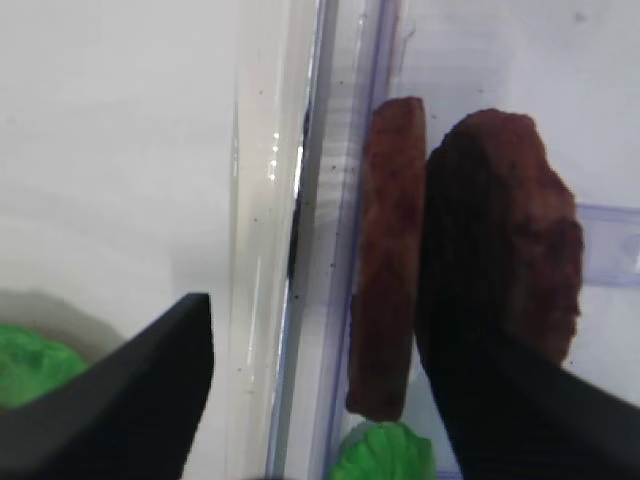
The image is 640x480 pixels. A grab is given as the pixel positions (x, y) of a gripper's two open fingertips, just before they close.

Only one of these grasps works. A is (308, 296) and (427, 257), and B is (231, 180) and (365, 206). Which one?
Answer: A

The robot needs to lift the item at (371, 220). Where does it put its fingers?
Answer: [[301, 243], [430, 255]]

